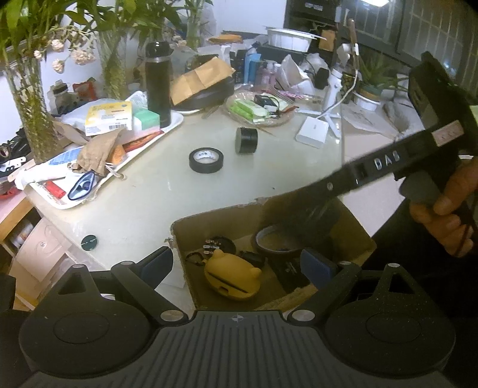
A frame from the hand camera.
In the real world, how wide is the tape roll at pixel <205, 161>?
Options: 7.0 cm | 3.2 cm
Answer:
7.0 cm
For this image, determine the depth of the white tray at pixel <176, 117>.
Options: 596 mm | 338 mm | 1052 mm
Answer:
596 mm
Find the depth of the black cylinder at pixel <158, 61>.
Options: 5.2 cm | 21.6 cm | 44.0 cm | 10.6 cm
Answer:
44.0 cm
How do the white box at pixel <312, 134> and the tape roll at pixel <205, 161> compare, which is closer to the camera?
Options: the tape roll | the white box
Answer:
the tape roll
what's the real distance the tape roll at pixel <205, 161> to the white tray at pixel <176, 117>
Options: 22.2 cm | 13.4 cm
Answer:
22.2 cm
